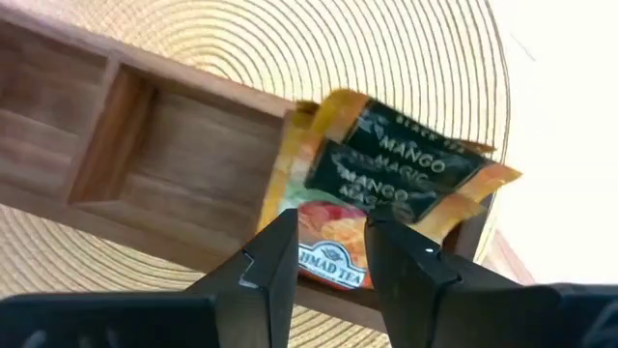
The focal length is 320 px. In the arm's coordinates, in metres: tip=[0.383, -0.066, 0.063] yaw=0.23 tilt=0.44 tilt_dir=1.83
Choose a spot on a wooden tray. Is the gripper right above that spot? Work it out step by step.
Wooden tray: at (183, 145)
Spot straight below the gripper: (336, 224)
Error right in the image ~ -0.085 m
Error up in the image ~ 0.040 m
Image right, in the arm's axes = (cos(yaw), sin(yaw)) = (cos(0.23), sin(0.23)) = (0.974, 0.228)
Image up, in the arm's axes = (-sin(yaw), cos(yaw)) = (-0.228, 0.974)
Move = error right * image right + error up * image up = -0.085 * (0.974, 0.228) + 0.040 * (-0.228, 0.974) = (-0.092, 0.020) m
Target = tip + move = (0.383, -0.066) + (-0.092, 0.020) = (0.291, -0.046) m
Distance to move = sqrt((-0.092)**2 + 0.020**2) = 0.094 m
Lined up (within 0.02 m)? 0.094 >= 0.02, so no
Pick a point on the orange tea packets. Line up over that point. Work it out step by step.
Orange tea packets: at (396, 165)
Spot straight below the gripper: (336, 224)
Error right in the image ~ 0.019 m
Error up in the image ~ 0.020 m
Image right, in the arm's axes = (cos(yaw), sin(yaw)) = (cos(0.23), sin(0.23)) = (0.974, 0.228)
Image up, in the arm's axes = (-sin(yaw), cos(yaw)) = (-0.228, 0.974)
Move = error right * image right + error up * image up = 0.019 * (0.974, 0.228) + 0.020 * (-0.228, 0.974) = (0.014, 0.024) m
Target = tip + move = (0.383, -0.066) + (0.014, 0.024) = (0.397, -0.042) m
Distance to move = sqrt(0.014**2 + 0.024**2) = 0.028 m
Already lined up (within 0.02 m)? 0.028 >= 0.02, so no
